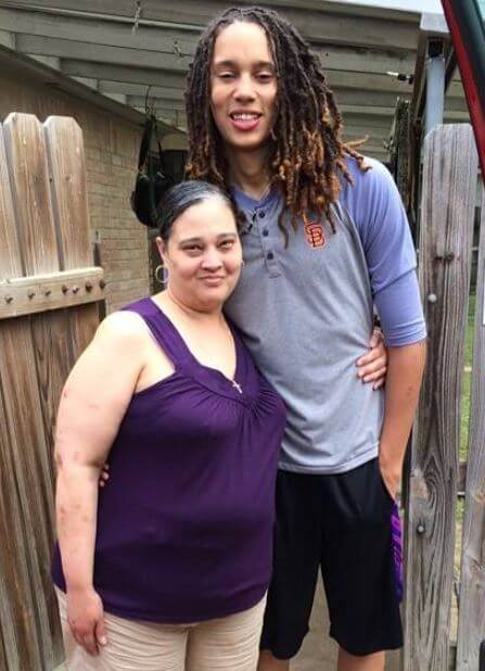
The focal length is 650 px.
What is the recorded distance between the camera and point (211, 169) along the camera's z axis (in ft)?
5.63

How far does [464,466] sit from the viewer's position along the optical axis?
2.18 m

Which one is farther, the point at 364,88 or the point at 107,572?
the point at 364,88

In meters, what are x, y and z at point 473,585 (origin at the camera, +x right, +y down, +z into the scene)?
(0.78, 0.85, 2.22)

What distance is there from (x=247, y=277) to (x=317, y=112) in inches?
17.8

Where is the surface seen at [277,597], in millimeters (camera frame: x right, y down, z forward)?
(99, 745, 1860)

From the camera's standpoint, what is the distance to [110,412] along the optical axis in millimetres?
1391

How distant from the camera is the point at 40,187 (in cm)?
203

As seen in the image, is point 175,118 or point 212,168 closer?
point 212,168

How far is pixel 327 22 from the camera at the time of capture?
3.53 meters

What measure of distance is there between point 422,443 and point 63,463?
4.03 ft

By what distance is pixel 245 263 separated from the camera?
5.59ft

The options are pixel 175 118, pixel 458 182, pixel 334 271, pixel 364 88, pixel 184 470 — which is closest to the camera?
pixel 184 470

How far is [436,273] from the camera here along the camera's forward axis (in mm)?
2057

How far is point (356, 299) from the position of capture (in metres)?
1.71

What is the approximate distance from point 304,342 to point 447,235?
67 centimetres

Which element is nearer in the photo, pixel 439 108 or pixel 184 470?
pixel 184 470

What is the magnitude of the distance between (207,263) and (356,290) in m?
0.43

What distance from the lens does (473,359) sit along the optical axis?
206 cm

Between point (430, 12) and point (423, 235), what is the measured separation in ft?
3.48

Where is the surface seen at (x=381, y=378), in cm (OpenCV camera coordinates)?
(37, 12, 176)

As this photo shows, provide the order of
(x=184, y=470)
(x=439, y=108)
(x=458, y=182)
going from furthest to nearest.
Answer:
1. (x=439, y=108)
2. (x=458, y=182)
3. (x=184, y=470)

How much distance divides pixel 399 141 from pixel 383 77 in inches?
39.9
